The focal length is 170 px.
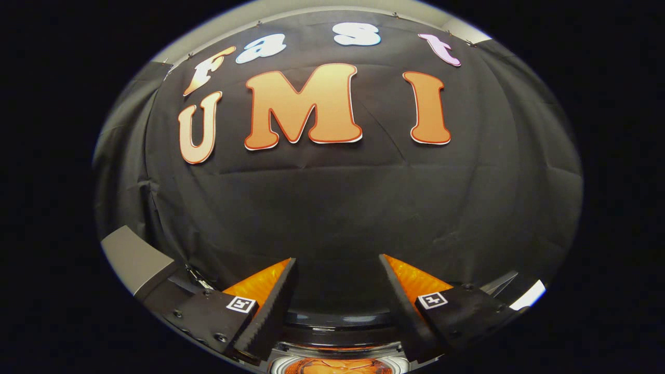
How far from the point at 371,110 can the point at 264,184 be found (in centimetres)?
42.5

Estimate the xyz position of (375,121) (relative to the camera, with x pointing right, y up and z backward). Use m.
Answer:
(0.115, 0.231, -0.451)

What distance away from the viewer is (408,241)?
0.54 metres

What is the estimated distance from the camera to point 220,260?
60.3cm

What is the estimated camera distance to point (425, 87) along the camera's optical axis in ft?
1.35

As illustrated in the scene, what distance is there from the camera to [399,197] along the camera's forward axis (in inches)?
19.84

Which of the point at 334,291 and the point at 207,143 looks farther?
the point at 334,291

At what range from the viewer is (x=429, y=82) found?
1.322 ft

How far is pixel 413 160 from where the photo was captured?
47.6 cm

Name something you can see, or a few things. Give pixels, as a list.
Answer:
- grey panel [135,259]
- washing machine [337,324]

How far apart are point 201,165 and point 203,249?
0.50 metres

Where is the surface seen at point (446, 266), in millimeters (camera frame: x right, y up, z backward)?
(519, -420, -587)

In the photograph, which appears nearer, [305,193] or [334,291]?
[305,193]

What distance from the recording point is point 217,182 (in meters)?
0.51

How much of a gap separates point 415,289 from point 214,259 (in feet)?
3.06

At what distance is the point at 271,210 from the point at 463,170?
69.7 centimetres

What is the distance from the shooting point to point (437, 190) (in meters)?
0.50
